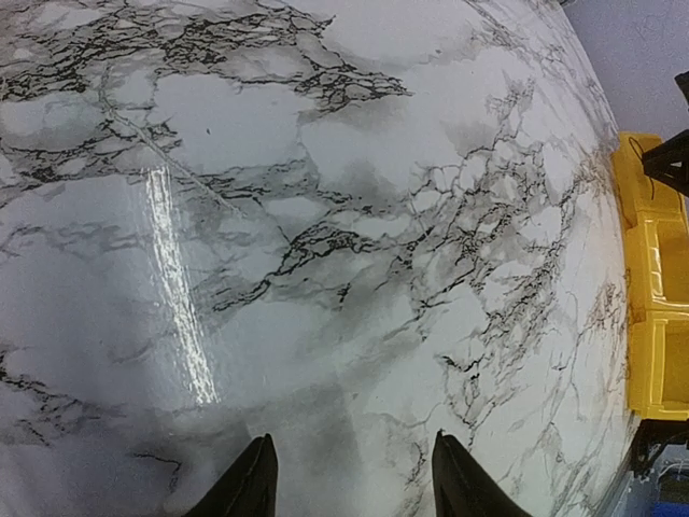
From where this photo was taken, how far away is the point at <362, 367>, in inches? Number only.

5.3

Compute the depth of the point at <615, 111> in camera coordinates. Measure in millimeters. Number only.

522

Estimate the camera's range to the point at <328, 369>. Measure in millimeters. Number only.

126

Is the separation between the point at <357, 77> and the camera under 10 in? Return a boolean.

true

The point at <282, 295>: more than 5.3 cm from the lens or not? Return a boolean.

true

